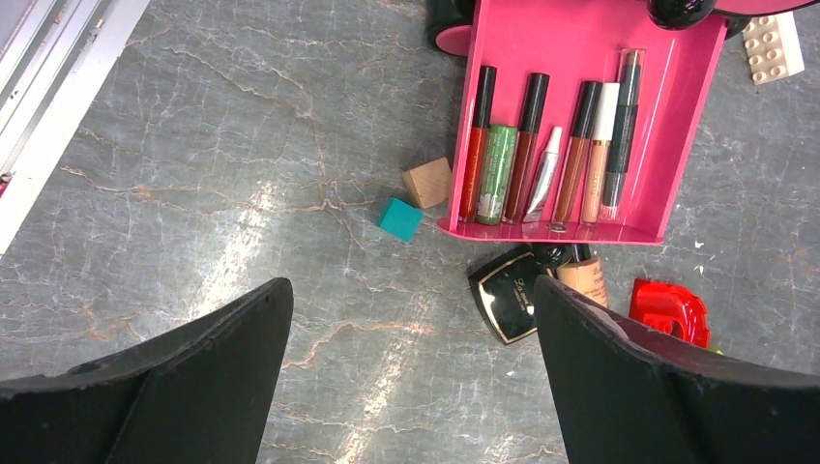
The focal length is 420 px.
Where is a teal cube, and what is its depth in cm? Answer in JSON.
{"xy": [399, 219], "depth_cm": 30.5}
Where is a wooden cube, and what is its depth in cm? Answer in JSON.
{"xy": [428, 178], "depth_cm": 30.4}
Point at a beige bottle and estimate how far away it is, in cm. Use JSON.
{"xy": [582, 273], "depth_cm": 33.4}
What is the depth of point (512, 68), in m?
0.274
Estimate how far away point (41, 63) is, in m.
0.269
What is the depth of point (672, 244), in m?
0.398
